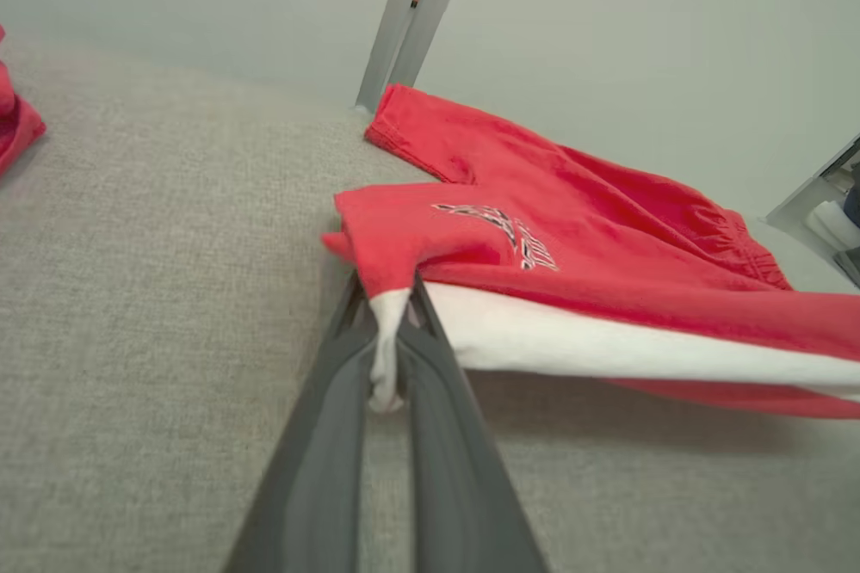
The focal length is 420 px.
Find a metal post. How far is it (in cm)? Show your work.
Location: (411, 25)
Endpoints: (380, 19), (431, 40)
Apparent size = √((431 - 380)² + (40 - 19)²) = 55 px
Real size ≈ 7.6 cm
Distance = focal length · real size / apparent size = 420 · 7.6 / 55 = 58.0 cm
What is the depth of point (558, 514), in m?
0.14
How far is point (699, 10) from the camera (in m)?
0.59
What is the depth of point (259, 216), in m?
0.20
